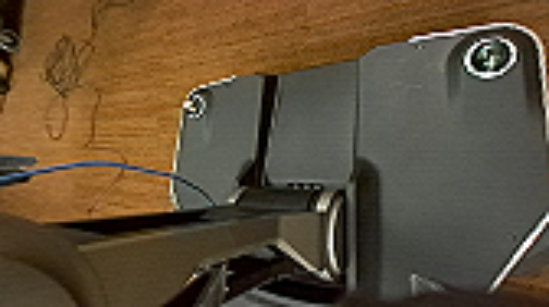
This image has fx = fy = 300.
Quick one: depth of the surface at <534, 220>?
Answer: 34.4 cm
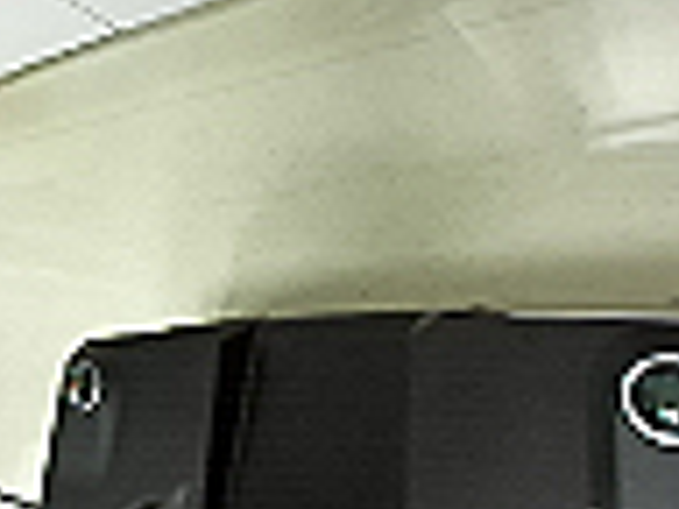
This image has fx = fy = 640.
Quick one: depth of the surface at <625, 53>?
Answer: 73.6 cm
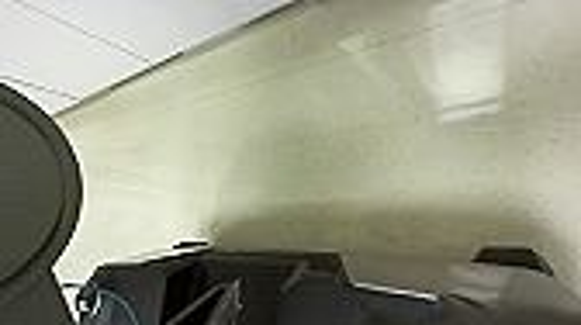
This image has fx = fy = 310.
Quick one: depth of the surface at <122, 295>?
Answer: 46.9 cm
